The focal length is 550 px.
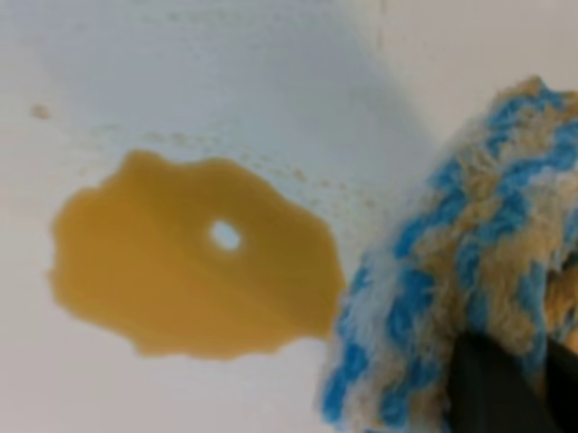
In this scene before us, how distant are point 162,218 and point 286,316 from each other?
62 mm

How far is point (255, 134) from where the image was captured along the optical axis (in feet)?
0.721

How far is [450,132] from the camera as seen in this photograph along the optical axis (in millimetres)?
222

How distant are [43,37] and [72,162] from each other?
5.2 centimetres

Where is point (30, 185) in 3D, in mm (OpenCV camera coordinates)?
(-96, -18, 213)

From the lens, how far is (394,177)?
0.724ft

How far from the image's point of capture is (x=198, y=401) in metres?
0.211

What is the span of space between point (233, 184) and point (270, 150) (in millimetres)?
20

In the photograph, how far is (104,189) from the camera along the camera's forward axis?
0.707 feet

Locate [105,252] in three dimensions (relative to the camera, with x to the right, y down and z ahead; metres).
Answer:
(-0.067, 0.008, 0.213)

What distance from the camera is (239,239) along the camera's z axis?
21.7 cm

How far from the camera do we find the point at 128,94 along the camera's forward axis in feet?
0.720

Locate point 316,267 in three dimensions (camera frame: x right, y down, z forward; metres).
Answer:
(0.015, 0.014, 0.218)

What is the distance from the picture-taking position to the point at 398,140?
220 mm

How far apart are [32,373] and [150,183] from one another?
8.3cm

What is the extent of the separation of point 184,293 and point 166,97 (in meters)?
0.078

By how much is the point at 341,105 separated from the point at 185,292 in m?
0.096

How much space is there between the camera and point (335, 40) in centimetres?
22.2
